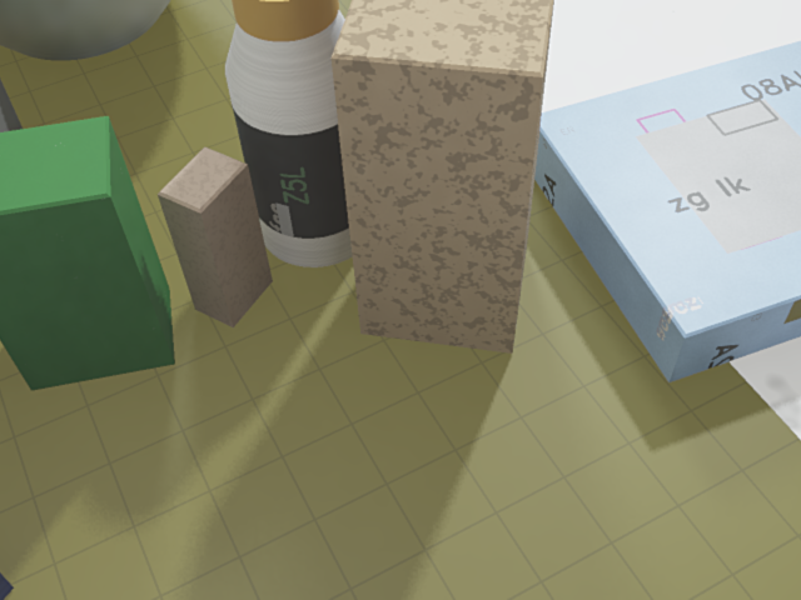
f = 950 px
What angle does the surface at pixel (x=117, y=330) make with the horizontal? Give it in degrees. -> 90
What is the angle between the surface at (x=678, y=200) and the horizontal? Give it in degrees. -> 0
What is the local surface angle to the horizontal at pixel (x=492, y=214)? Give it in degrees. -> 90
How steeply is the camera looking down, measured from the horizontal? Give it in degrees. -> 52
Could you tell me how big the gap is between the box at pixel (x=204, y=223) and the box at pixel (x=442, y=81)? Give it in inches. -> 1.4
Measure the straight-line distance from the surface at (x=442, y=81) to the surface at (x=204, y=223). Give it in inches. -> 3.5
